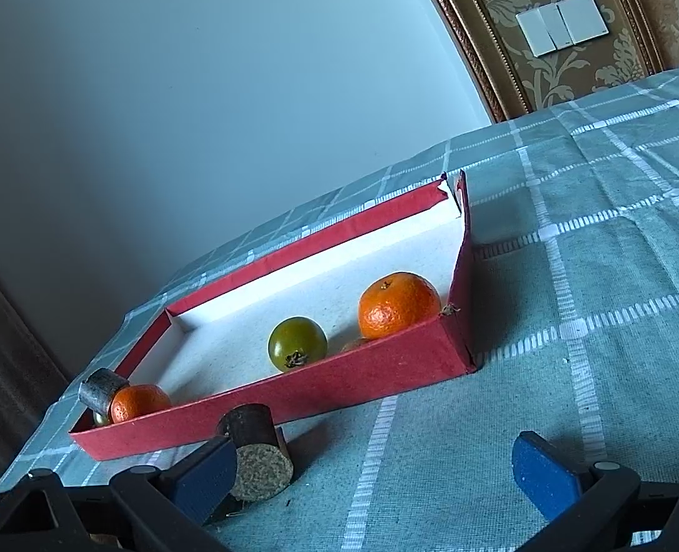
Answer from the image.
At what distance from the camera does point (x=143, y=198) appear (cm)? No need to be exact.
96

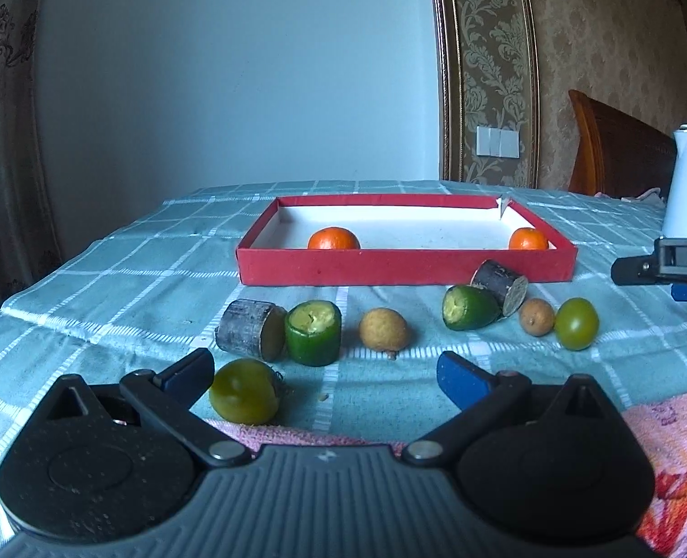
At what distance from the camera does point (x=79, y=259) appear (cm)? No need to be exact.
36

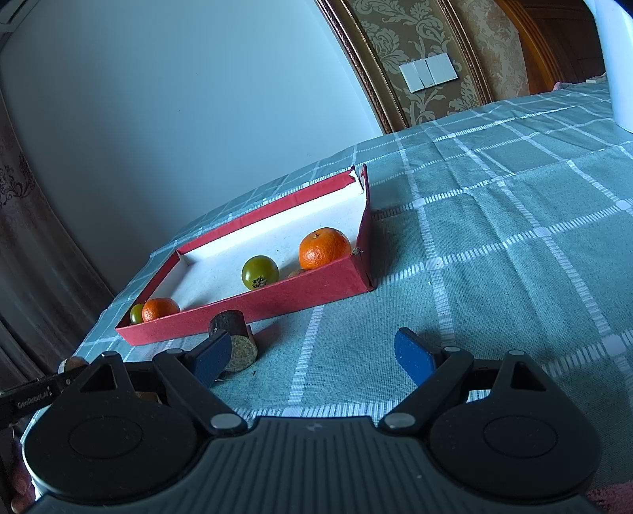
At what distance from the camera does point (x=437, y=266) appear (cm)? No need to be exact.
20

